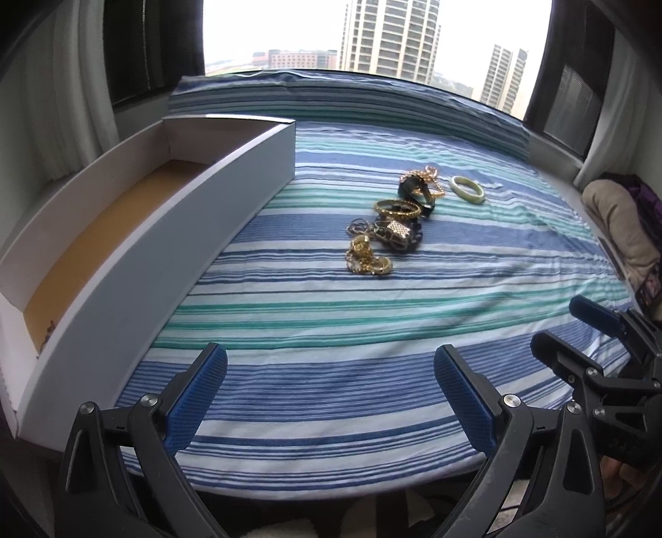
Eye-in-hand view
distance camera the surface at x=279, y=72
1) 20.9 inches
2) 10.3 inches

1

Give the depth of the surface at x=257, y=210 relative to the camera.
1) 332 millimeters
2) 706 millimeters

1

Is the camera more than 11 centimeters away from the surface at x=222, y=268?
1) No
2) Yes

2

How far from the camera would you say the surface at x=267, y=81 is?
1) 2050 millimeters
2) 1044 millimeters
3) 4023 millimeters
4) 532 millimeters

4

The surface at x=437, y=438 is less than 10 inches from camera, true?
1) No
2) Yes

2

